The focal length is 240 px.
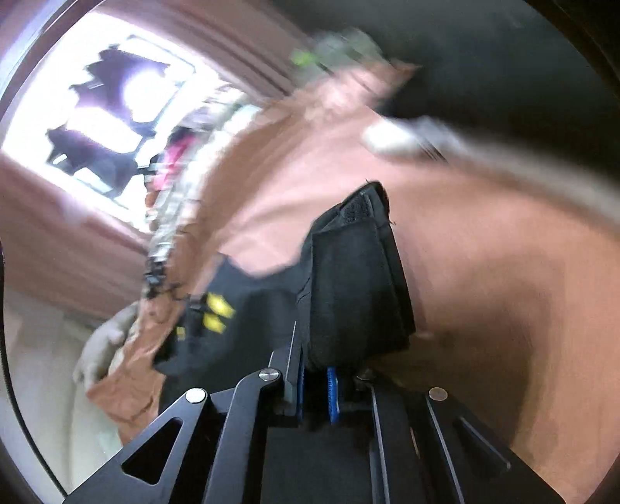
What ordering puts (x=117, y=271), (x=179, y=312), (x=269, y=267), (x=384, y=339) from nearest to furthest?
(x=384, y=339)
(x=269, y=267)
(x=179, y=312)
(x=117, y=271)

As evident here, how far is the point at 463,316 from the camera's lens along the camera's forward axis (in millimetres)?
117

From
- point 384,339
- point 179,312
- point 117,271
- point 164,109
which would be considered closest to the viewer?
point 384,339

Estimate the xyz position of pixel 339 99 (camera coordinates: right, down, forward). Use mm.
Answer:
(47, -305, 355)

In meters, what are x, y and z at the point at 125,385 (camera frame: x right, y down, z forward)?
(-0.734, 0.458, 0.638)

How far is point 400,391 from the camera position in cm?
7.0

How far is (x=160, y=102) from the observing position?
4.622 ft

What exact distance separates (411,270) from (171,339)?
56.8 cm

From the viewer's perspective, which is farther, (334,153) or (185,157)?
(185,157)

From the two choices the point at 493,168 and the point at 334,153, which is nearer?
the point at 493,168

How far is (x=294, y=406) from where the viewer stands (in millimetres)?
69

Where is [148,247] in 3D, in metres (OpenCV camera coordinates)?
(-0.996, -0.124, 1.207)

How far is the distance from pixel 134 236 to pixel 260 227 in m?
1.254

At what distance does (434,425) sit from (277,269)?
0.790 ft

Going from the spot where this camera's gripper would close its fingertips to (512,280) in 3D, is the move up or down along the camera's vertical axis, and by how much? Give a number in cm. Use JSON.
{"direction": "up", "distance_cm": 2.9}

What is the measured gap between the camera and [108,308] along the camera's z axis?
1.178 metres

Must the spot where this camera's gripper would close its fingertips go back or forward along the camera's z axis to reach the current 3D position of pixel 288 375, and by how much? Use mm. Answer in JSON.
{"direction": "back", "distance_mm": 47}

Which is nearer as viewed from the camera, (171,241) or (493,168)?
(493,168)

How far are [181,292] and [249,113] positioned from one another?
0.605 meters

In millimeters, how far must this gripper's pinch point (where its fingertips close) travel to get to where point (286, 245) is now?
170

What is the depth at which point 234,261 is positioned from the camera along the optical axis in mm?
378

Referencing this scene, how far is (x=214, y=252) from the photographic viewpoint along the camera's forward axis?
479 millimetres

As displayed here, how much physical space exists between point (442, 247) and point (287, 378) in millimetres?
128

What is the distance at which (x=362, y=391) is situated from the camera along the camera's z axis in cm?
7.6

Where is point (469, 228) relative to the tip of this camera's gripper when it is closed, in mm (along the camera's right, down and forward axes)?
(102, -63, 4)

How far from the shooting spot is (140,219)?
143.0 centimetres

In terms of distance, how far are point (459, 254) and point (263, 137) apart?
1.733ft
